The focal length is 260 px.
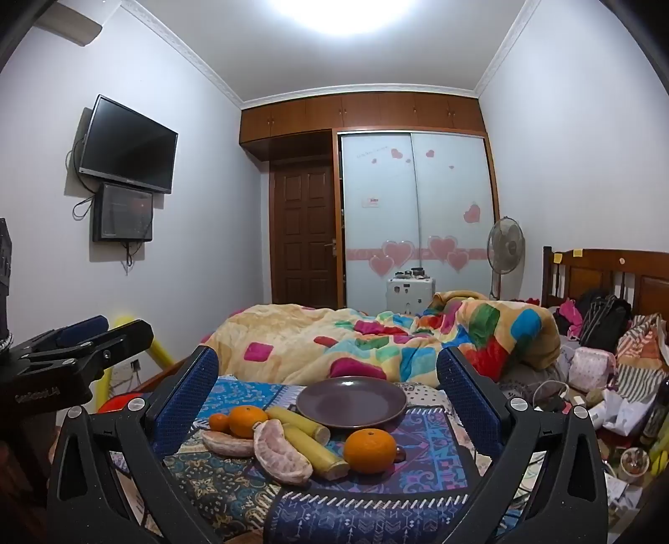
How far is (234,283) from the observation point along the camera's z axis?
243.0 cm

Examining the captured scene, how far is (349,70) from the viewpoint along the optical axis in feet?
6.054

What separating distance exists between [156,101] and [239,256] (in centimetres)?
172.2

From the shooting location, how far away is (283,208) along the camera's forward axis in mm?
3029

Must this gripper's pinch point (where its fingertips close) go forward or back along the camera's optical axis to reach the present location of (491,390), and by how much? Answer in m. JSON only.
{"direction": "back", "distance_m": 0.056}

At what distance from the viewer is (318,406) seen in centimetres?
42.4

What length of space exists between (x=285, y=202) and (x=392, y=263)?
1.537 m

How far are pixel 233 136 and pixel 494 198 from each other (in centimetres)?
266.4

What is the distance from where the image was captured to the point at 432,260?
217.8 centimetres

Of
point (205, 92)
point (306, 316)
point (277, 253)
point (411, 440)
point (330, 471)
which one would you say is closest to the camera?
point (330, 471)

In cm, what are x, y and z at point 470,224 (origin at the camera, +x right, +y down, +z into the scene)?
(131.3, -48.4, 208.1)

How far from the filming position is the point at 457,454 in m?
0.257

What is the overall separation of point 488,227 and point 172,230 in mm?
2622

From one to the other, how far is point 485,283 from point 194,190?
263.0 centimetres

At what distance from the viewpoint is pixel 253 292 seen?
2850mm

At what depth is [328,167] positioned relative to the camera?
2.883 meters

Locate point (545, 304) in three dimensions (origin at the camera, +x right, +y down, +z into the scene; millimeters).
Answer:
(1459, 175, 1263)

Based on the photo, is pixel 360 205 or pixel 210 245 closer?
pixel 210 245

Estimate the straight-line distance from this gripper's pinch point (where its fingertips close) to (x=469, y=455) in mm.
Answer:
308

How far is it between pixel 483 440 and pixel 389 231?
229.6 centimetres

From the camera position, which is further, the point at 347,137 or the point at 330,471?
the point at 347,137

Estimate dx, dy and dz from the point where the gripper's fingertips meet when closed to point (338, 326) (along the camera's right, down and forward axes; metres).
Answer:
(0.048, 0.171, 0.967)

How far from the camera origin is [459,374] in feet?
0.295

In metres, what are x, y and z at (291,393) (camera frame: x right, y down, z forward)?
(-0.072, 0.235, 0.489)

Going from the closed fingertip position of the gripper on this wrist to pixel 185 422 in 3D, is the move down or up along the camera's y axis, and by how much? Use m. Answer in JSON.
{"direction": "down", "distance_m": 0.018}

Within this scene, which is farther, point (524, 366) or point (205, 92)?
point (205, 92)

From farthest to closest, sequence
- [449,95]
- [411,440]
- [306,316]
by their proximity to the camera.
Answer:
1. [449,95]
2. [306,316]
3. [411,440]
